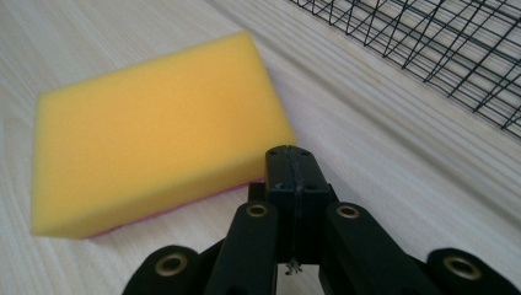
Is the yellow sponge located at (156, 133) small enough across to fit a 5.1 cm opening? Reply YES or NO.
NO

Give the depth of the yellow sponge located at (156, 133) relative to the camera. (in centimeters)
approximately 11.2 cm

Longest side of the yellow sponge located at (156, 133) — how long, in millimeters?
approximately 107 mm

